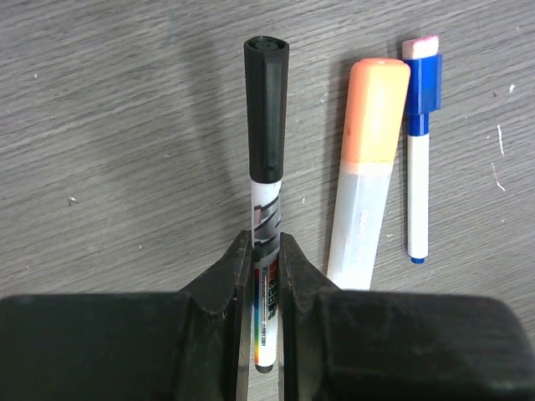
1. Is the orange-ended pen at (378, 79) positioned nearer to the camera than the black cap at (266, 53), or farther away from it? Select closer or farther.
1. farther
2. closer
1.
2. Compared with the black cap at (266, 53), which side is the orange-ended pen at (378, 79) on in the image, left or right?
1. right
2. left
1.
